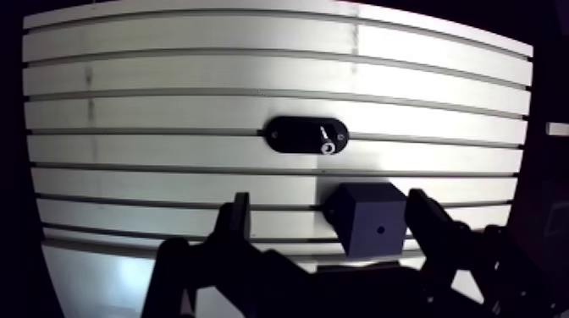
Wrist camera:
<question>I'd like to know the distance between point (x=450, y=180) and point (x=51, y=103). Answer in centimeters.</question>
<answer>59.2 cm.</answer>
<question>Taking depth into account, what's the distance between point (x=166, y=73) and point (x=417, y=74)? Answer in centimeters.</question>
<answer>32.7 cm.</answer>
<question>Which of these two is further from the camera: point (x=450, y=180), point (x=289, y=21)?</question>
<answer>Point (x=450, y=180).</answer>
<question>Find out if point (x=417, y=74) is farther than 90 cm from the camera</question>
<answer>No.</answer>
<question>From the camera, how far is point (x=51, y=103)? Answer in centimeters.</question>
<answer>37.5 cm.</answer>
